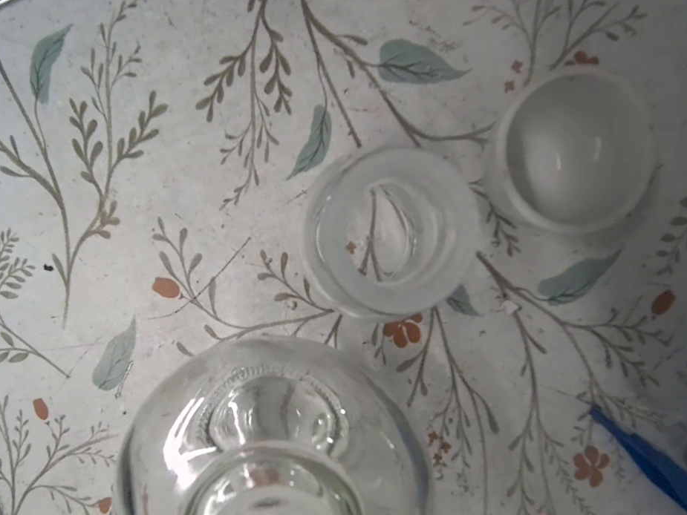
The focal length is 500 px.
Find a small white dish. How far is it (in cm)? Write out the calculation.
Pixel: (572, 141)
Edge pixels: (503, 117), (646, 188)
Apparent span = √((646 - 503)² + (188 - 117)²) = 160 px
True span ≈ 4.6 cm
Distance = focal length × true span / apparent span = 500 × 4.6 / 160 = 14.4 cm
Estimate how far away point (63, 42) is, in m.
0.188
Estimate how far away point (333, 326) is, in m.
0.193
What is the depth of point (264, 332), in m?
0.195
